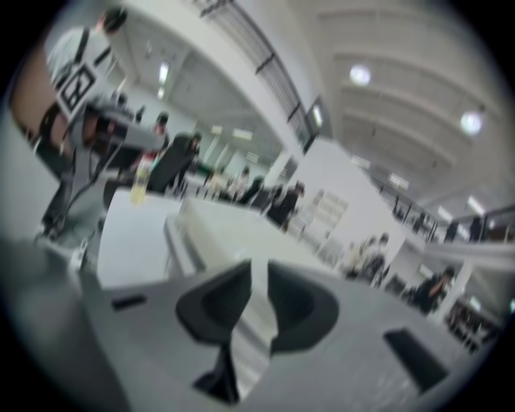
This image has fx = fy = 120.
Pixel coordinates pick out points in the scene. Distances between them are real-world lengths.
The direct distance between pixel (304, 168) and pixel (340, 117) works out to 362cm.
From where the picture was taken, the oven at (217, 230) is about 18cm away.
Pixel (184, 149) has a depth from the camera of 94cm.
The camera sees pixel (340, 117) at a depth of 437cm.
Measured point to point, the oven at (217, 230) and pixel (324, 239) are 358cm apart.
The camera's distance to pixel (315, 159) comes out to 377cm.
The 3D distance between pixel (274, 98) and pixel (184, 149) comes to 276cm.
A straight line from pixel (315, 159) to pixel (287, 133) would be 149cm long.
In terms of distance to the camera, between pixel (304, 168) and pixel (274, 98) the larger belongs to pixel (304, 168).
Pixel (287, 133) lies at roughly 296cm from the camera.
